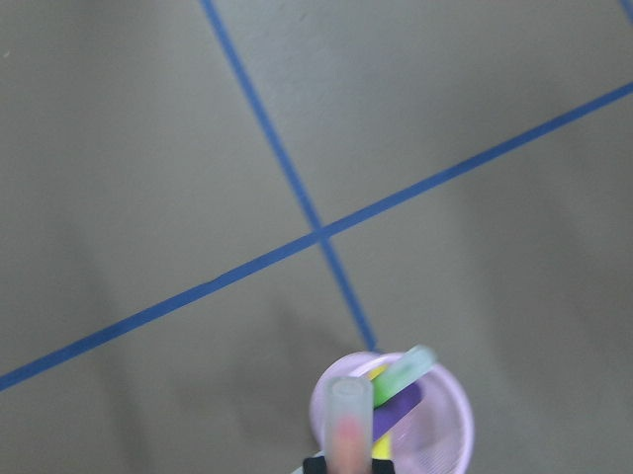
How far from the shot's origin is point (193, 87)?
1.298 feet

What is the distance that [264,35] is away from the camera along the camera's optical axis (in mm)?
412

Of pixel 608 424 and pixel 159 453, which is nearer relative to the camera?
pixel 159 453

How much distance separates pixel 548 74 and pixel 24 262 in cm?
49.3

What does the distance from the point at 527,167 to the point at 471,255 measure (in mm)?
103

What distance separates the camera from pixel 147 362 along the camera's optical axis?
353 millimetres

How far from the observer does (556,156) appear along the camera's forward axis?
430 mm

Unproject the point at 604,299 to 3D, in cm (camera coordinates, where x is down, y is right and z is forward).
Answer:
(5.5, 25.9, 41.2)

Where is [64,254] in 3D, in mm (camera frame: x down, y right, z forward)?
(12, -197, 358)

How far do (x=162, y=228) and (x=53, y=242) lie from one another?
0.272 feet

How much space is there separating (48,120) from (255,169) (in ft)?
0.564

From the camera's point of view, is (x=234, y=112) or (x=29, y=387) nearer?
(x=29, y=387)

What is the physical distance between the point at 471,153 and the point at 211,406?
12.25 inches

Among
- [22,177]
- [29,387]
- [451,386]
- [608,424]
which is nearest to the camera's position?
[451,386]

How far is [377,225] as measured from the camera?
1.300 ft

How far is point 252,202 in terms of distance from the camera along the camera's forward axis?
0.385 meters

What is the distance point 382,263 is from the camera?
0.391 m

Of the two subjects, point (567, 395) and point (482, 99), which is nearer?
point (567, 395)

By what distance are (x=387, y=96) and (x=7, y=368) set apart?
0.380 m

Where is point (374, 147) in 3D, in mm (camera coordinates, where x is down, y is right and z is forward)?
(-81, 51, 408)

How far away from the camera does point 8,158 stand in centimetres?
36.5

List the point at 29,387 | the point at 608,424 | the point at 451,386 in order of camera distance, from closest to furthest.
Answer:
the point at 451,386
the point at 29,387
the point at 608,424

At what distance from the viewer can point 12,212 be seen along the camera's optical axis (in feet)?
1.176
